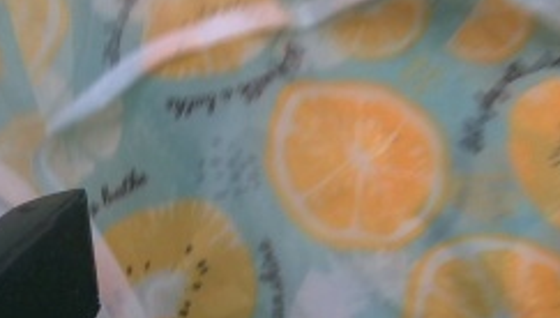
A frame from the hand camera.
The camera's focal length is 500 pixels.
direct distance pixel (425, 256)–the bag at (356, 160) - 3.3 cm
pixel (277, 91) depth - 15.5 cm
true distance pixel (277, 91) to pixel (256, 24) - 2.4 cm
distance pixel (180, 79) to pixel (229, 100) - 1.7 cm
